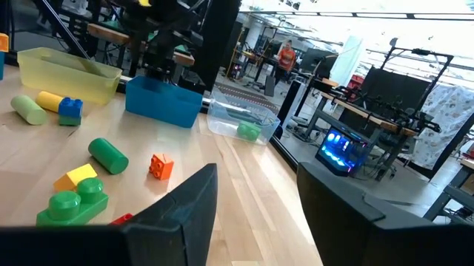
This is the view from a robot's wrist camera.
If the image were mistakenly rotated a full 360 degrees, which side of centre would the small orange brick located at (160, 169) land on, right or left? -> left
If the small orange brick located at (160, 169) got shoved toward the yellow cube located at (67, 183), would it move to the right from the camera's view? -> no
